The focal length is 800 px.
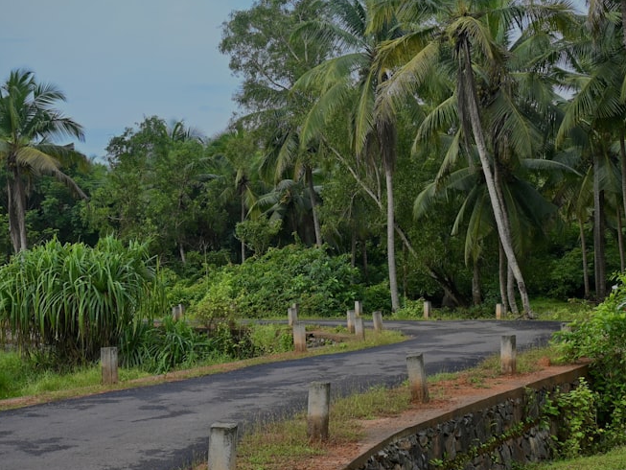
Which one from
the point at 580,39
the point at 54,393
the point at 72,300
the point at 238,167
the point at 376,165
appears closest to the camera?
the point at 54,393

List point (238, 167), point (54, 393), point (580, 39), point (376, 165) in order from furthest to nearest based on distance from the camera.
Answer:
1. point (238, 167)
2. point (376, 165)
3. point (580, 39)
4. point (54, 393)

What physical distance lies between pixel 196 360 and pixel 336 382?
6.99 metres

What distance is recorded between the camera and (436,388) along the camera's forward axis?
10.3 meters

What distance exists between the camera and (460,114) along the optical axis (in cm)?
2494

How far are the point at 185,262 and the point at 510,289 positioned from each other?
20572 mm

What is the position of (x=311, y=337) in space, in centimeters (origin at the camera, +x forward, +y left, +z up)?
(2094, 4, -267)

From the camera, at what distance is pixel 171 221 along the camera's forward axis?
42053 mm

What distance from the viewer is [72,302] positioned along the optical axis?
16442 mm

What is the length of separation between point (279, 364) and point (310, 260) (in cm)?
1826

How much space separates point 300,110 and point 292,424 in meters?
27.6

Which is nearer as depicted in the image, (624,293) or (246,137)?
(624,293)

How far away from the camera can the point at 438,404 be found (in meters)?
9.29

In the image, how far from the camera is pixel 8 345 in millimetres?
19758

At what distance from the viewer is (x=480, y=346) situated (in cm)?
1626

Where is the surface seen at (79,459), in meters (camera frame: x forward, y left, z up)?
(7.68, 2.21, -2.13)

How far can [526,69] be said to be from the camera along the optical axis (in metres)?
29.6

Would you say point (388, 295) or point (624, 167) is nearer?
point (624, 167)

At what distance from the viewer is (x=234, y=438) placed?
5978mm

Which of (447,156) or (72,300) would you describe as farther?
(447,156)

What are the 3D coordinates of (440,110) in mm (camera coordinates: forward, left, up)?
(27729, -4429, 4308)

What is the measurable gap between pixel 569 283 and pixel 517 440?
32694 mm

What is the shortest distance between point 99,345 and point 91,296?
3.56 ft
